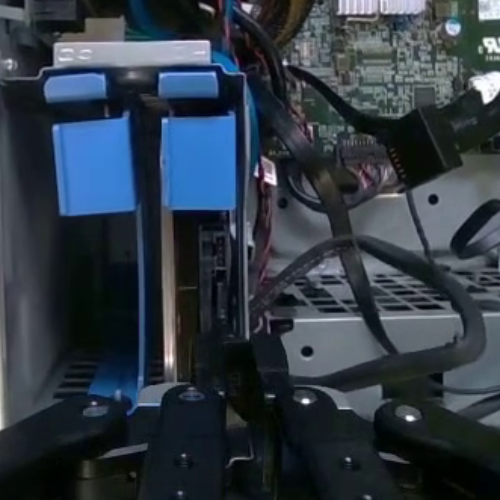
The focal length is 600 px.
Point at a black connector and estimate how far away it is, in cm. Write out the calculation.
Position in the image: (422, 141)
Opposite edges: (407, 115), (437, 177)
Span in the image = sqrt((437 - 407)**2 + (177 - 115)**2) = 69 px
Physical span ~ 1.4 cm
Distance from the camera = focal length * physical span / span in the image = 600 * 1.4 / 69 = 12.2 cm
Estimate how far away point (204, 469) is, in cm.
8.6
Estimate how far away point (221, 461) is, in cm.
8.8
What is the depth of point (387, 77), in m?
0.302
